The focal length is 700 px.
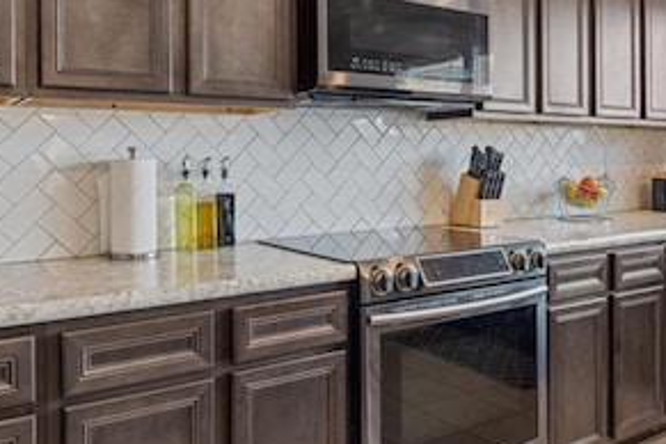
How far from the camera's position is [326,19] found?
233 cm

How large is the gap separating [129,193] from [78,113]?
0.36 metres

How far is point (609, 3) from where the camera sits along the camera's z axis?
340 cm

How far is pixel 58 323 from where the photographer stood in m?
1.81

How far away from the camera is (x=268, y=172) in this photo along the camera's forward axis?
281 cm

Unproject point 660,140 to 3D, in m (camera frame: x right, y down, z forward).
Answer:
(2.08, -0.52, 4.23)

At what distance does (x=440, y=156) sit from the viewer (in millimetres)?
3323

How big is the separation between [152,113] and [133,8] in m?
0.49

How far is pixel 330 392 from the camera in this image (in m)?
2.23

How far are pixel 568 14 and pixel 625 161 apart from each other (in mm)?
1217

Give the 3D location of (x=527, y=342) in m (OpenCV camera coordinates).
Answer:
(0.73, 0.43, 2.63)

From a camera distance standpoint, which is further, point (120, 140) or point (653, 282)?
point (653, 282)

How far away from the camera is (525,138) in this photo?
3634 mm

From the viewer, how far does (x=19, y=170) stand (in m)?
2.34

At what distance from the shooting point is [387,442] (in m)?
2.31

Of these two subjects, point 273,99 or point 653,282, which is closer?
point 273,99

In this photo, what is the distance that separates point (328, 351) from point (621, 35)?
7.88ft

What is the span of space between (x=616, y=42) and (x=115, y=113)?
8.23 ft

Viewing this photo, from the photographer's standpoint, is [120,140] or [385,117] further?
[385,117]

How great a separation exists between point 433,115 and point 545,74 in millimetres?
584

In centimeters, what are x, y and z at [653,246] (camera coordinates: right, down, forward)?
(145, 10, 308)

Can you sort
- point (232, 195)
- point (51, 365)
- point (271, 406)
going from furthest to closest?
point (232, 195) > point (271, 406) > point (51, 365)

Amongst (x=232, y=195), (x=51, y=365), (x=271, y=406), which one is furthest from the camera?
(x=232, y=195)
